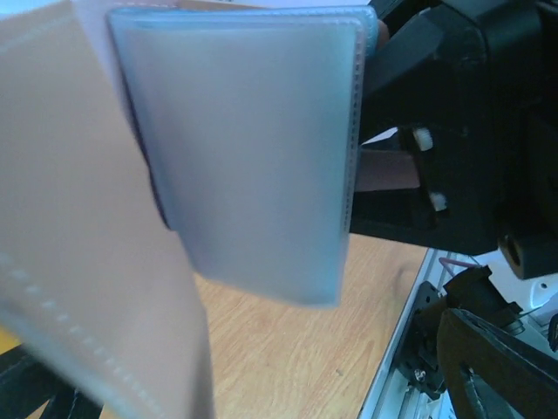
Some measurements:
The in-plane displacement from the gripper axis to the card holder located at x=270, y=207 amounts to 0.002 meters to the left and 0.030 meters up.
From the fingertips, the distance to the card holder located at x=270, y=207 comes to 0.034 meters.
